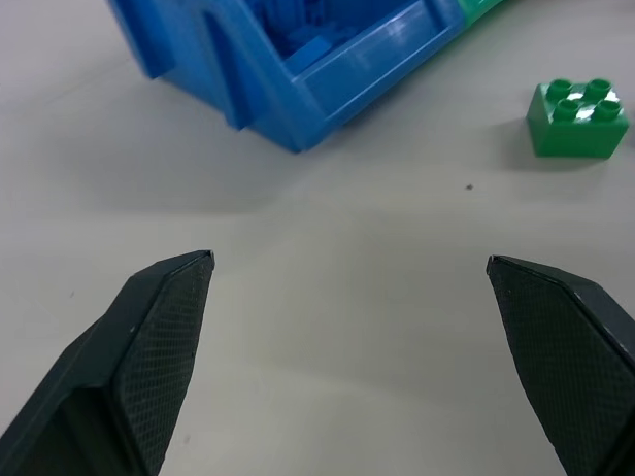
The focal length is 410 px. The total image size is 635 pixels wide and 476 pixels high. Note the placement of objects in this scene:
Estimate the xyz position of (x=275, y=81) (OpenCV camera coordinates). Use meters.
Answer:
(-0.018, -0.066, 0.173)

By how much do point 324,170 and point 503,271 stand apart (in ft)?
0.383

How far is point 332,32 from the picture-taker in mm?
252

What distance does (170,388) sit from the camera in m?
0.073

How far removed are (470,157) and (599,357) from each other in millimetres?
143

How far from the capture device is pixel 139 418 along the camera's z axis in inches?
2.47

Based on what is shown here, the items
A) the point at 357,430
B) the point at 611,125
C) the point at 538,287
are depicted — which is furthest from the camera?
the point at 611,125

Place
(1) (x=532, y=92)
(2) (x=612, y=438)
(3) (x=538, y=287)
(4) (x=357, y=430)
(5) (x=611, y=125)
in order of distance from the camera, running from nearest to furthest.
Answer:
(2) (x=612, y=438) → (3) (x=538, y=287) → (4) (x=357, y=430) → (5) (x=611, y=125) → (1) (x=532, y=92)

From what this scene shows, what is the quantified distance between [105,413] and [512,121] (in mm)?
212

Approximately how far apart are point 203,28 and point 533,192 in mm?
161

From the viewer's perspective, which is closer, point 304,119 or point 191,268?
point 191,268

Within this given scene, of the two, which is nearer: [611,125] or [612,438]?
[612,438]

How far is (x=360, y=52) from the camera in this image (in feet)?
0.611

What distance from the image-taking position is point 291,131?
18.3 cm

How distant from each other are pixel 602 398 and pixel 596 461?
0.010m

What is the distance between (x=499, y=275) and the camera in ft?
0.319

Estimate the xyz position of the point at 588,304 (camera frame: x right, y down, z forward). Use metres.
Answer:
(0.047, 0.012, 0.069)

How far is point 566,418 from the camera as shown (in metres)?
0.070

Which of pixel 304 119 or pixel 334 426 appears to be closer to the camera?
pixel 334 426

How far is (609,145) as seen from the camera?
0.177 m

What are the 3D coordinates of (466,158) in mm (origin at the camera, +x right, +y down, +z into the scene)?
(70, -38, 191)

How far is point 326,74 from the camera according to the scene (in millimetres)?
179

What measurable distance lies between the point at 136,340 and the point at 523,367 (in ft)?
0.247
